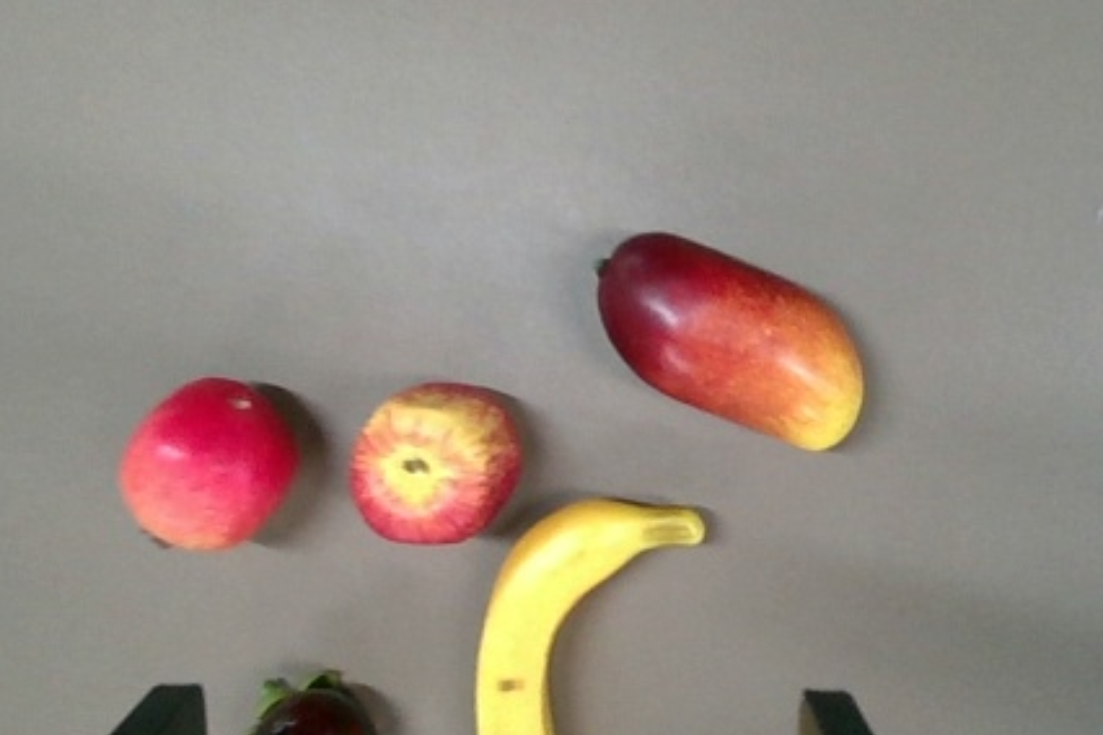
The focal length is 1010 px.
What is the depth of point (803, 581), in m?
0.450
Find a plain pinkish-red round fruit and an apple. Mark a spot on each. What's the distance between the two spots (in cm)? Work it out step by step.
Plain pinkish-red round fruit: at (208, 467), depth ≈ 44.1 cm
Apple: at (438, 454), depth ≈ 41.8 cm
Gap across the image ≈ 10.5 cm
Depth gap = 44.1 − 41.8 = 2.3 cm
Total distance = √(gap across the image² + depth gap²) = √(10.5² + 2.3²) = 10.7 cm
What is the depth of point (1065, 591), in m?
0.425
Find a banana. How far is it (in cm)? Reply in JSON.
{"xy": [589, 539], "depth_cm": 43.5}
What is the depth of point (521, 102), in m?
0.467
